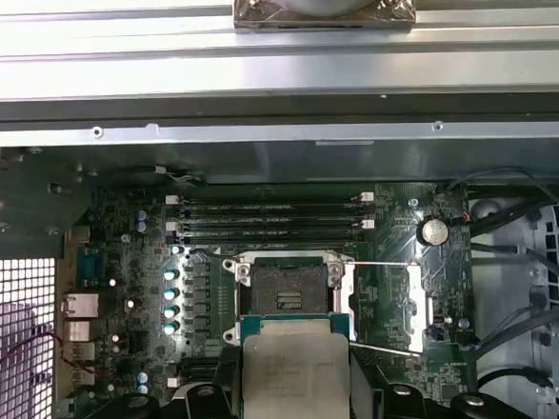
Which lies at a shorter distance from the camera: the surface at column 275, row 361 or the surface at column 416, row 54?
surface at column 275, row 361
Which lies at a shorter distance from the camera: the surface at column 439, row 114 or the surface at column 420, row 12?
surface at column 439, row 114
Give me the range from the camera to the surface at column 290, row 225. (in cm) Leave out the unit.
29.5
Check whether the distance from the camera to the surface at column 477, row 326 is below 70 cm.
yes
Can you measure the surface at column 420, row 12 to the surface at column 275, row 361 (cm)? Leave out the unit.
32.8
